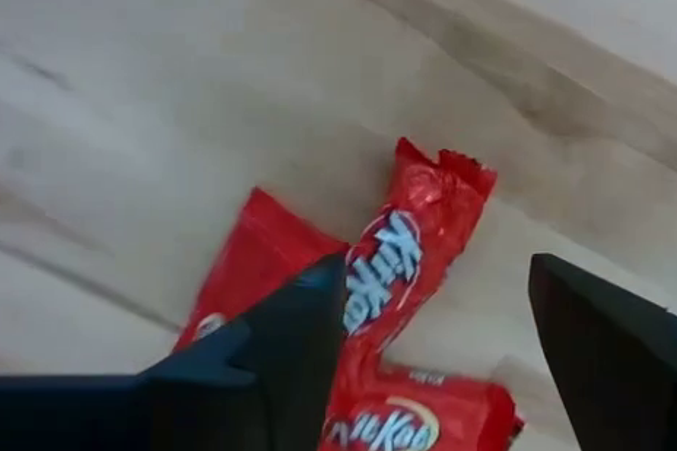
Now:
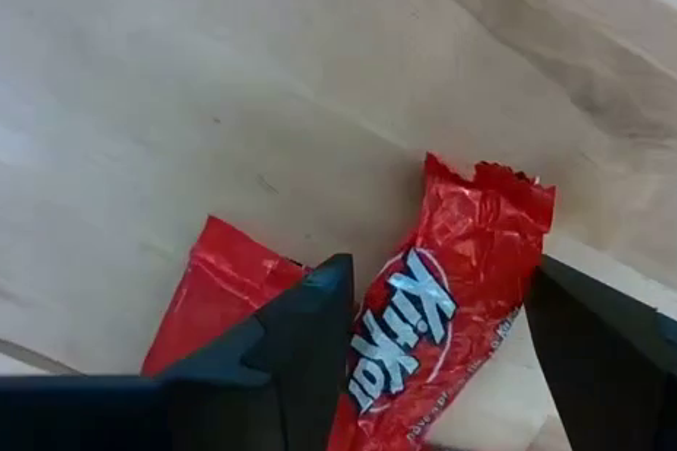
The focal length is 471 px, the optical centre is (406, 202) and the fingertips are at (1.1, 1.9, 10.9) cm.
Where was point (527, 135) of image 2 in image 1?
[480, 132]
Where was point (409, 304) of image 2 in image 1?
[391, 252]
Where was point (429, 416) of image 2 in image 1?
[393, 335]
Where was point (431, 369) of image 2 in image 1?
[400, 300]
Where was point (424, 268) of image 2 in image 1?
[403, 226]
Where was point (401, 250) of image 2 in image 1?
[385, 212]
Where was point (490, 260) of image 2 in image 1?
[448, 220]
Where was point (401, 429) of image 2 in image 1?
[373, 346]
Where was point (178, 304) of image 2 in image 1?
[227, 252]
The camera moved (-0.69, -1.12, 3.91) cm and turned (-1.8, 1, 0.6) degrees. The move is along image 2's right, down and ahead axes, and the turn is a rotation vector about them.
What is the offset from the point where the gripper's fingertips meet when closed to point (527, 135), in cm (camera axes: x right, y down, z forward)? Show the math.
Same point in image 1: (480, 132)
Lens distortion: small
Without the rotation = (480, 132) rotated by (1.8, -1, -0.6) degrees = (471, 116)
Parallax in x = 471 - 527 = -56 px
Pixels from centre = 471 - 406 = 65 px
Depth = (focal length * move right - pixels from centre * move ahead) / parallax = (471 * (-0.69) - 65 * 3.91) / (-56) = (-324.99 - 254.15) / (-56) = -579.14 / (-56) = 10.3 cm
Right of the camera = (x - centre x) * depth / focal length = (527 - 406) * 10.3 / 471 = 2.6 cm
Down from the camera = (y - centre y) * depth / focal length = (135 - 202) * 10.3 / 471 = -1.5 cm
From the fingertips = (right, down, depth) - fingertips = (2.6, -1.5, 10.3) - (1.1, 1.9, 10.9) = (1.5, -3.4, -0.6) cm
If I closed now, would that point be between the fingertips? no
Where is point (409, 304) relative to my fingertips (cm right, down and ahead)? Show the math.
Same point in image 1: (391, 252)
Lens distortion: small
Without the rotation = (391, 252) rotated by (1.8, -1, -0.6) degrees = (383, 237)
Parallax in y = 237 - 304 = -67 px
Pixels from centre = 237 - 202 = 35 px
Depth = (focal length * move down - pixels from centre * move ahead) / parallax = (471 * (-1.12) - 35 * 3.91) / (-67) = (-527.52 - 136.85) / (-67) = -664.37 / (-67) = 9.9 cm
Right of the camera = (x - centre x) * depth / focal length = (409 - 406) * 9.9 / 471 = 0.1 cm
Down from the camera = (y - centre y) * depth / focal length = (304 - 202) * 9.9 / 471 = 2.1 cm
From the fingertips = (right, down, depth) - fingertips = (0.1, 2.1, 9.9) - (1.1, 1.9, 10.9) = (-1.0, 0.2, -1.0) cm
If I closed now, would that point be between the fingertips? yes
